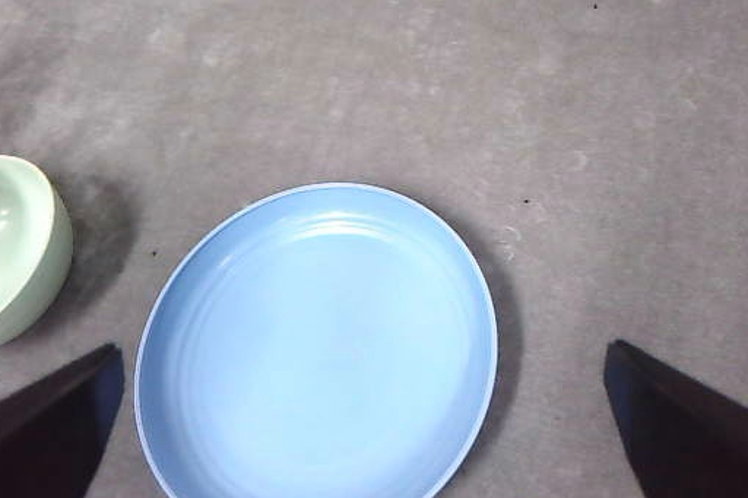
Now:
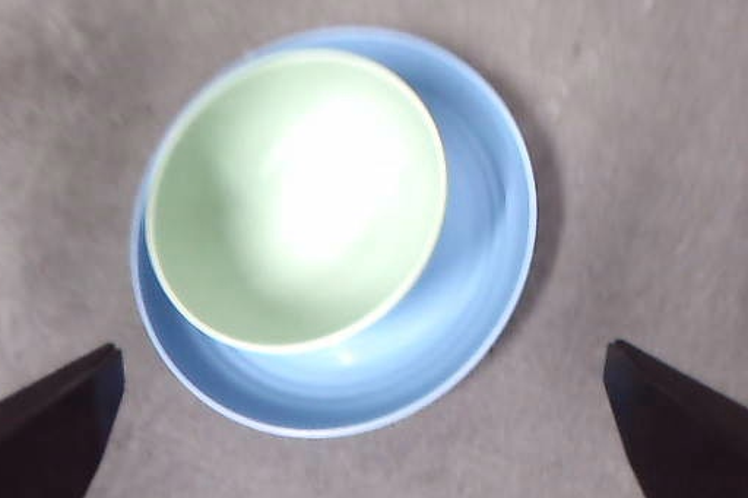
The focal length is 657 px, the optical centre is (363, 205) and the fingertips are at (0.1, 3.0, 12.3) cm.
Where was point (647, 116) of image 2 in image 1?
[588, 257]
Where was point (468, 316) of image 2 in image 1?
[441, 436]
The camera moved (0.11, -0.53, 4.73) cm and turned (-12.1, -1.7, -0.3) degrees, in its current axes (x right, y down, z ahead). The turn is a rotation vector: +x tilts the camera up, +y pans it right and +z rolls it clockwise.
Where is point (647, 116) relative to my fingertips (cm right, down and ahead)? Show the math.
In image 1: (588, 257)
Lens distortion: small
Without the rotation = (588, 257) rotated by (12.1, 1.7, 0.3) degrees = (611, 119)
Shift in x = 611 − 647 = -36 px
Pixels from centre = 611 − 363 = 248 px
Depth = (focal length × move right − pixels from centre × move ahead) / shift = (657 × 0.11 − 248 × 4.73) / (-36) = (72.27 − 1173.04) / (-36) = -1100.77 / (-36) = 30.6 cm
Right of the camera = (x − centre x) × depth / focal length = (647 − 363) × 30.6 / 657 = 13.2 cm
Down from the camera = (y − centre y) × depth / focal length = (116 − 205) × 30.6 / 657 = -4.1 cm
From the fingertips = (right, down, depth) − fingertips = (13.2, -4.1, 30.6) − (0.1, 3.0, 12.3) = (13.1, -7.1, 18.3) cm
Between the fingers? no
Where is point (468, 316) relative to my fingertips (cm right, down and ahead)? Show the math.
In image 1: (441, 436)
Lens distortion: small, but the shift is too small to rely on once the turn is undone
Estimated depth ≈ 29.3 cm
Right of the camera = (x − centre x) × depth / focal length = (468 − 363) × 29.3 / 657 = 4.7 cm
Down from the camera = (y − centre y) × depth / focal length = (316 − 205) × 29.3 / 657 = 5.0 cm
From the fingertips = (right, down, depth) − fingertips = (4.7, 5.0, 29.3) − (0.1, 3.0, 12.3) = (4.6, 2.0, 17.0) cm
Between the fingers? no
